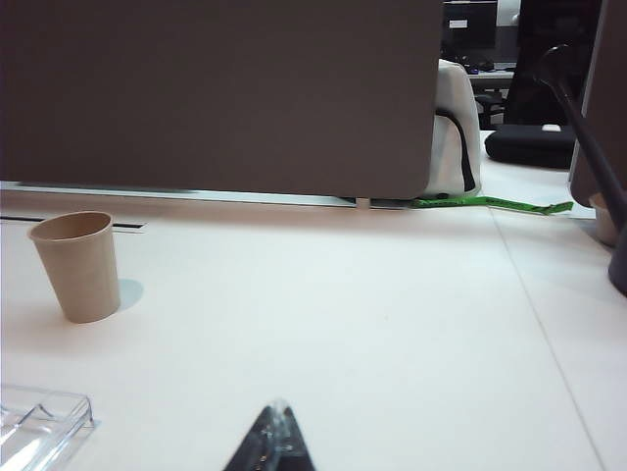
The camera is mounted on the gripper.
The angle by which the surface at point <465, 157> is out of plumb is 14 deg.
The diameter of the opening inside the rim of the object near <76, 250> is 6.8 cm.
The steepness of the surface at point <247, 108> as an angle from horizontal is 89 deg.
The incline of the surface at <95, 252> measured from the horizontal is 82 deg.
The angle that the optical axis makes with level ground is 24 deg.
